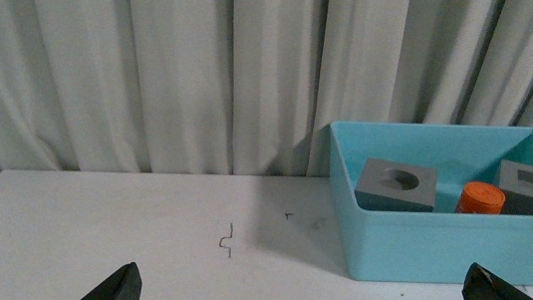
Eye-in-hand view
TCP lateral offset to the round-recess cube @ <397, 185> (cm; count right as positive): 16.4
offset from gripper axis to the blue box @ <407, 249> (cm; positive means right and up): 15.2, -20.3
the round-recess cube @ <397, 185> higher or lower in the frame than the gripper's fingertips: higher
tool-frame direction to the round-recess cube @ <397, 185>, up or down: down
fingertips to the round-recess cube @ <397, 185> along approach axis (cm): 34.7
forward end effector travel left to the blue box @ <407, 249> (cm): 25.4
